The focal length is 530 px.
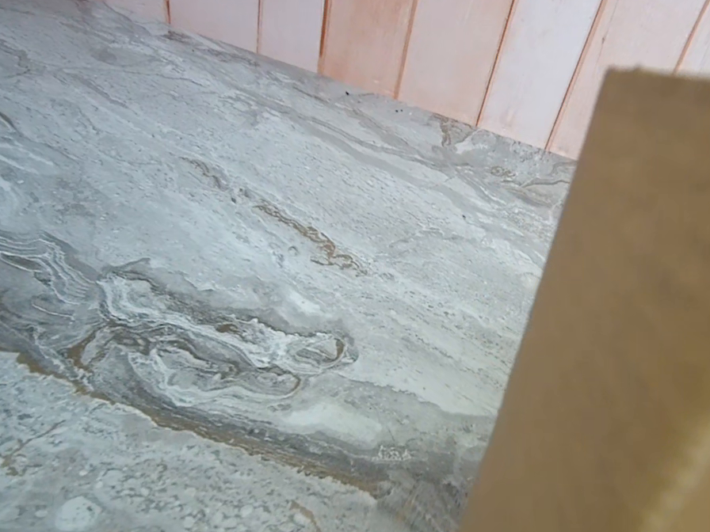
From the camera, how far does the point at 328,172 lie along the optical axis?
34.5 cm

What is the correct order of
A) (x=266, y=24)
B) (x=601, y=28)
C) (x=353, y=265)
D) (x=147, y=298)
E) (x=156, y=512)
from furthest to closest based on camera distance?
(x=266, y=24) > (x=601, y=28) > (x=353, y=265) > (x=147, y=298) > (x=156, y=512)

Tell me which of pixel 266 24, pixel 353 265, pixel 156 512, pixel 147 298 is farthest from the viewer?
pixel 266 24

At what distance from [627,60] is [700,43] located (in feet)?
0.180

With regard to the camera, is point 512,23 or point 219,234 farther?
point 512,23

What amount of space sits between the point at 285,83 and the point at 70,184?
19.4 cm

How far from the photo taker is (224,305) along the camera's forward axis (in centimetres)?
24.0

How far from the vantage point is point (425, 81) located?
0.454 metres

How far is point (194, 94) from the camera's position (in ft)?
1.280

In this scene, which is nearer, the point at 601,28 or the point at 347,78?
the point at 601,28

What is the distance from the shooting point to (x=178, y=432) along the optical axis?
0.621ft

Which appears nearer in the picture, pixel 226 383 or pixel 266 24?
pixel 226 383

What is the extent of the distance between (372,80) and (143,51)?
0.529 feet

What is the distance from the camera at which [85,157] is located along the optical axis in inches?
12.15

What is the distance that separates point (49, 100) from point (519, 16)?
312mm

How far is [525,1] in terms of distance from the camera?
1.345 ft

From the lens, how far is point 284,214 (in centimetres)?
30.2

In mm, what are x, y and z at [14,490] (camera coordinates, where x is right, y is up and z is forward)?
(-94, -61, 169)

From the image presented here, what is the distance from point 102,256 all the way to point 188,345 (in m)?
0.061

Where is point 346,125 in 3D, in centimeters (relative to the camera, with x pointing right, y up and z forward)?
(-0.1, 9.1, 40.2)

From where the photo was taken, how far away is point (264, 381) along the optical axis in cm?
21.1

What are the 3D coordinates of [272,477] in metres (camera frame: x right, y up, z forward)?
(-0.026, -0.066, 0.179)

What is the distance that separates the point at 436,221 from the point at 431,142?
10.4cm
